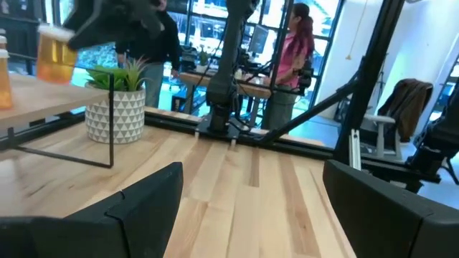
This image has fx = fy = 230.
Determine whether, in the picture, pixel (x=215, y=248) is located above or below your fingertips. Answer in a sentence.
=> Pixel (x=215, y=248) appears below the fingertips in the picture.
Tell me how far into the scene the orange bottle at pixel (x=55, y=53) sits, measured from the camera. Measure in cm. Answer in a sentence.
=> It's roughly 28.5 centimeters from the lens.
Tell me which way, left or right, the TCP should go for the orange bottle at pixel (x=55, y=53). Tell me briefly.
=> Left for the orange bottle at pixel (x=55, y=53).
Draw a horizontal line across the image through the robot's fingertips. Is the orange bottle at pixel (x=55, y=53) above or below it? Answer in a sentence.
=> In the image, the orange bottle at pixel (x=55, y=53) is above the robot's fingertips.
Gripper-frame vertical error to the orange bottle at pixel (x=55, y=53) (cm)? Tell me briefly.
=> Estimate: 4.9 centimeters up.
